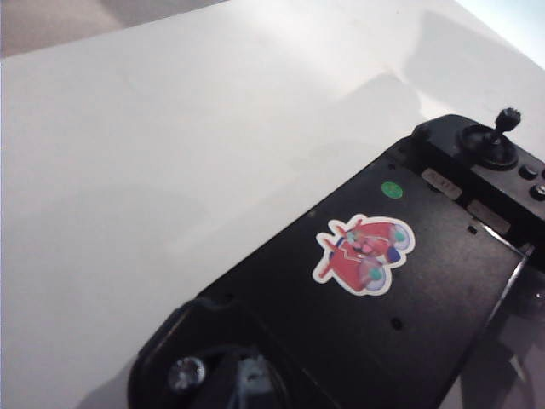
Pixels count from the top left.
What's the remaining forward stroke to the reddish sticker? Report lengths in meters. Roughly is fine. roughly 0.07m
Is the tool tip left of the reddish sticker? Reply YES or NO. YES
